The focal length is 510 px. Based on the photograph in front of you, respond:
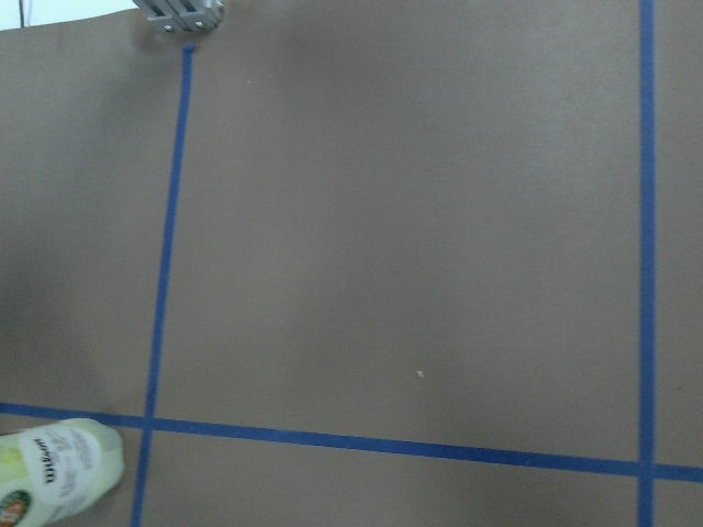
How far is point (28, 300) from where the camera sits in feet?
1.613

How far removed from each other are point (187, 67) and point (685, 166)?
43.9 centimetres

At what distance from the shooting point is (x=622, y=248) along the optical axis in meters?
0.378

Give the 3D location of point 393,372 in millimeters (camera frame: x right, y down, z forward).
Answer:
(33, 88, 403)

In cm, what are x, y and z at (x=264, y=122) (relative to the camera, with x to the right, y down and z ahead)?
(-8.0, -12.7, 46.2)

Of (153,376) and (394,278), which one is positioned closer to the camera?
(394,278)

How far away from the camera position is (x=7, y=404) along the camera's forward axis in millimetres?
479

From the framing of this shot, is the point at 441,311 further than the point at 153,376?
No

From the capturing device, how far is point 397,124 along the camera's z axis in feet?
1.420

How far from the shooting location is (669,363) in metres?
0.360

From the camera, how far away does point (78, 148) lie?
0.505 m

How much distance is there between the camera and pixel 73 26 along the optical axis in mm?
530

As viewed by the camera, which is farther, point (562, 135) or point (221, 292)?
point (221, 292)

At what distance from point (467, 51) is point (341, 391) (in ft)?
0.995

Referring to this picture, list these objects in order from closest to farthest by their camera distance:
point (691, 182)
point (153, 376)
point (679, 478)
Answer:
1. point (679, 478)
2. point (691, 182)
3. point (153, 376)

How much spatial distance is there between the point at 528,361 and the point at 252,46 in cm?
37.2

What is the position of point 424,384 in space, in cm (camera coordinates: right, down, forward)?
(5.7, 9.6, 39.6)

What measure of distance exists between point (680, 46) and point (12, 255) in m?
0.625

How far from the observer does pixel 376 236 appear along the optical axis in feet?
1.385

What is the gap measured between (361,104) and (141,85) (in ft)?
0.744

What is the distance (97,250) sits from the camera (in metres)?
0.482

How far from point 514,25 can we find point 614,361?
281 mm

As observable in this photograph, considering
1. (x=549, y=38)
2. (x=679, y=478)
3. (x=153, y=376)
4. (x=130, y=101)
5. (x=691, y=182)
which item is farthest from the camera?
(x=130, y=101)
